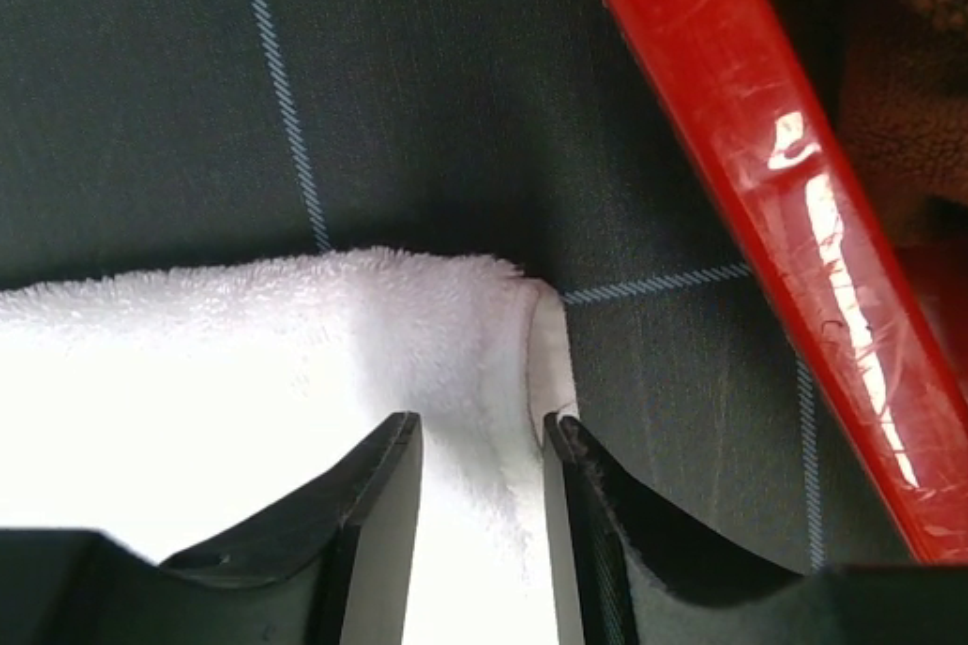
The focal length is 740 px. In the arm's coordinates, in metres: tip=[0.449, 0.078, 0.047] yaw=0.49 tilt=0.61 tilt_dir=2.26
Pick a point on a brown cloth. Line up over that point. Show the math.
Brown cloth: pixel (967, 77)
Spot straight below the gripper: (484, 422)
Offset right in the image ≈ 0.071 m
Offset up in the image ≈ 0.067 m
Image right, in the arm's axes = (cos(yaw), sin(yaw)) = (cos(0.49), sin(0.49)) = (0.882, 0.471)
Image up, in the arm's axes = (-sin(yaw), cos(yaw)) = (-0.471, 0.882)
Move = offset right × image right + offset up × image up = 0.071 × (0.882, 0.471) + 0.067 × (-0.471, 0.882) = (0.031, 0.093) m
Goal = tip + move = (0.449, 0.078) + (0.031, 0.093) = (0.480, 0.171) m
Distance to move = √(0.031² + 0.093²) = 0.098 m
Lined up already (within 0.02 m)? 0.098 ≥ 0.02, so no
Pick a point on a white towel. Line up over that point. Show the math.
White towel: pixel (145, 409)
Spot straight below the gripper: (484, 422)
Offset right in the image ≈ -0.082 m
Offset up in the image ≈ -0.004 m
Image right, in the arm's axes = (cos(yaw), sin(yaw)) = (cos(0.49), sin(0.49)) = (0.882, 0.471)
Image up, in the arm's axes = (-sin(yaw), cos(yaw)) = (-0.471, 0.882)
Move = offset right × image right + offset up × image up = -0.082 × (0.882, 0.471) + (-0.004) × (-0.471, 0.882) = (-0.070, -0.042) m
Goal = tip + move = (0.449, 0.078) + (-0.070, -0.042) = (0.379, 0.036) m
Distance to move = √((-0.070)² + (-0.042)²) = 0.082 m
Lined up already (within 0.02 m)? 0.082 ≥ 0.02, so no
